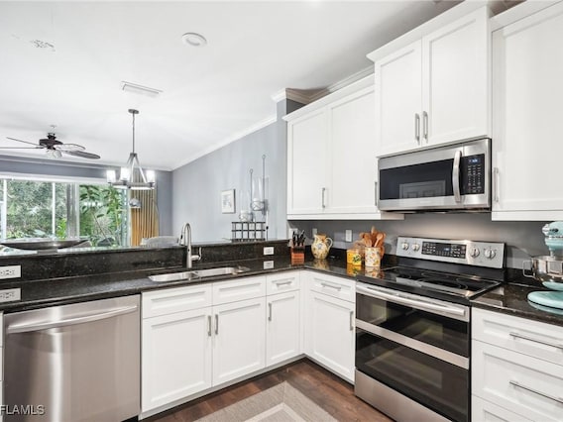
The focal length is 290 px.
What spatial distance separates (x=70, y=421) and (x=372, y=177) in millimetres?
2416

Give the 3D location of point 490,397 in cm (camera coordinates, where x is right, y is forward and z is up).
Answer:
(100, 135, -90)

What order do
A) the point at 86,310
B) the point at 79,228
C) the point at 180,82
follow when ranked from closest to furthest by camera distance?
the point at 86,310, the point at 180,82, the point at 79,228

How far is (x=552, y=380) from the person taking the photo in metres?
1.17

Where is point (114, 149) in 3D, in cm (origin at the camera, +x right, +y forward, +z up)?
(-326, 584, 121)

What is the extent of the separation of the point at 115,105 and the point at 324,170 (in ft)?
8.94

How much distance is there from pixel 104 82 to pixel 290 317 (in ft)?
9.49

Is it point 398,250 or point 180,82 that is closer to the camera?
point 398,250

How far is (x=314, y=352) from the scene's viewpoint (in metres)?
2.40

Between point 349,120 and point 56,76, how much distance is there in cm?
279

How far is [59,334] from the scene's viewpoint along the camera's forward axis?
5.12 ft

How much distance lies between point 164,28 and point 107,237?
6117 mm

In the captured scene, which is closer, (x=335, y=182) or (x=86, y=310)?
(x=86, y=310)

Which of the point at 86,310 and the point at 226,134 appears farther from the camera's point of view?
the point at 226,134

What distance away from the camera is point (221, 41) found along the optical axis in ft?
7.36

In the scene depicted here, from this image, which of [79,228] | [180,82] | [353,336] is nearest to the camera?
[353,336]

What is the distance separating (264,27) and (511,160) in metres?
1.81

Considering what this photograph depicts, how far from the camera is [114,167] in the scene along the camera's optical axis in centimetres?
712

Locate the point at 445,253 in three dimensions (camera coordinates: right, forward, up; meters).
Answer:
(1.17, 2.02, -0.30)

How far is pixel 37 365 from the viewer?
151cm

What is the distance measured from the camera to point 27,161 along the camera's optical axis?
6.16m

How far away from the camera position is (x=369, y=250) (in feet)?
7.70

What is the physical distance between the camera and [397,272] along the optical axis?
80.8 inches
